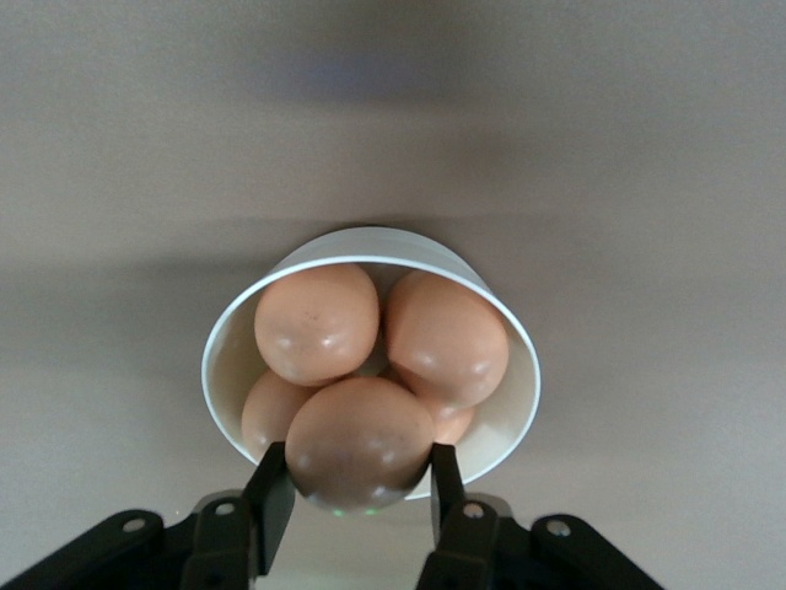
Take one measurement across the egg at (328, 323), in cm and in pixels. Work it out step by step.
Actual span ≈ 4.0 cm
Opposite edges: (255, 339), (378, 314)
Span in the image = √((378 − 255)² + (339 − 314)²) = 126 px
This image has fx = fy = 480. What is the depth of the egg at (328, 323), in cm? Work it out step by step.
Depth = focal length × actual span ÷ span in the image = 480 × 4.0 ÷ 126 = 15.2 cm
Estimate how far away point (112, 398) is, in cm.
23.2
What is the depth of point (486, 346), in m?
0.15
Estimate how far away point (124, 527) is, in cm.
10.6
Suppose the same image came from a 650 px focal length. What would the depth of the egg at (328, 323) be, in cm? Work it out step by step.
Depth = focal length × actual span ÷ span in the image = 650 × 4.0 ÷ 126 = 20.6 cm
